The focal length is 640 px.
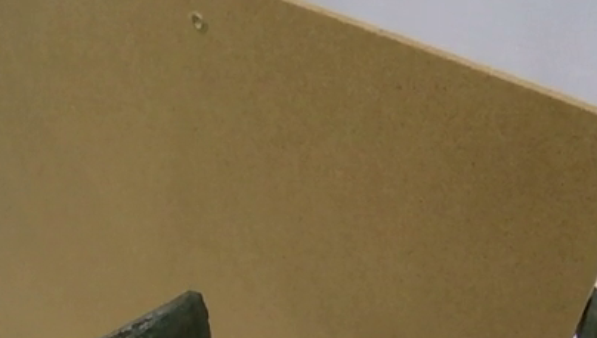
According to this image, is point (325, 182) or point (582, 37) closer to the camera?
point (325, 182)

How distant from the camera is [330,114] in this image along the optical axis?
145 millimetres

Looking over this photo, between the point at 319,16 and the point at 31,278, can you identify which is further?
the point at 31,278

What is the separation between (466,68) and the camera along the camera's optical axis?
11.7 cm

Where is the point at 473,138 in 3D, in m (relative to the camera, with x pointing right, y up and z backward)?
(0.034, 0.006, -0.123)

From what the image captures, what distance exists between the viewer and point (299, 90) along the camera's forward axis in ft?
0.484

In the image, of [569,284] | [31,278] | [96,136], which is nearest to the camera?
[569,284]

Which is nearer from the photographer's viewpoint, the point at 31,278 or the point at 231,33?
the point at 231,33

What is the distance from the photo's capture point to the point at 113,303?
27.9cm

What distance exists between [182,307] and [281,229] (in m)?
0.047

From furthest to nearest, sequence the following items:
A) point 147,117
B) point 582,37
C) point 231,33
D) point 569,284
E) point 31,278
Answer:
point 582,37 > point 31,278 > point 147,117 > point 231,33 > point 569,284

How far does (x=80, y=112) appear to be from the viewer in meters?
0.218

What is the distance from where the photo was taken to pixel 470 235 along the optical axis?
0.134 metres

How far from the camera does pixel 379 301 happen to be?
0.165 metres

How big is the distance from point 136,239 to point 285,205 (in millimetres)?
86

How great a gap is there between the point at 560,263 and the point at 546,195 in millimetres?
16

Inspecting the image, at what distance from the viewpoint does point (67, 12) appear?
0.640ft

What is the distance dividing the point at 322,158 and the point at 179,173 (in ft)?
0.194

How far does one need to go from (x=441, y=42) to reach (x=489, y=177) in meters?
0.613

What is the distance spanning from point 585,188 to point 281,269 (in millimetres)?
97

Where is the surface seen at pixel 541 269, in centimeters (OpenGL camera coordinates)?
(5.1, -2.1, -12.6)

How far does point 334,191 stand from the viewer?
0.510 feet

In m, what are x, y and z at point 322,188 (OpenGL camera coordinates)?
(0.006, -0.005, -0.158)
